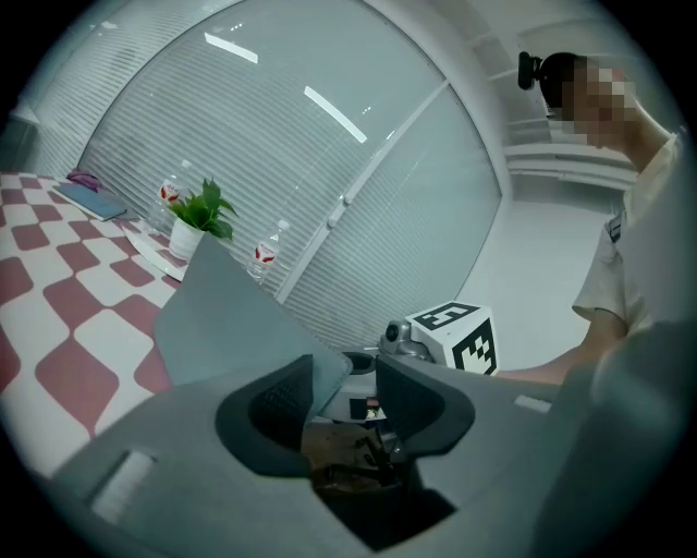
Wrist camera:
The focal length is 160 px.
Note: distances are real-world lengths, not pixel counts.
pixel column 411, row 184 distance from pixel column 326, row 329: 78.8 cm
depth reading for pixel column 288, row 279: 57.6 cm
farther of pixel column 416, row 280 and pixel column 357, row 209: pixel column 416, row 280
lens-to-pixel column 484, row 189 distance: 98.1 cm
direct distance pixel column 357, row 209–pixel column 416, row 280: 52.1 cm
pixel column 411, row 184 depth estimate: 69.8 cm
